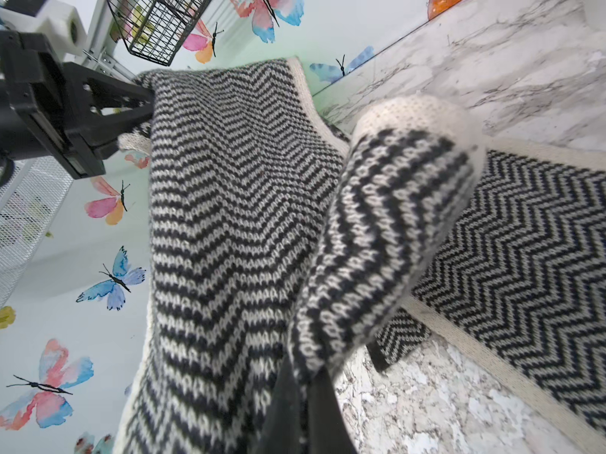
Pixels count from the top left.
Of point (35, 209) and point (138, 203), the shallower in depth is point (35, 209).
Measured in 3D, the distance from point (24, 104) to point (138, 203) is 558 millimeters.
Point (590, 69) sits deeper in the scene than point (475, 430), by 46 millimeters.
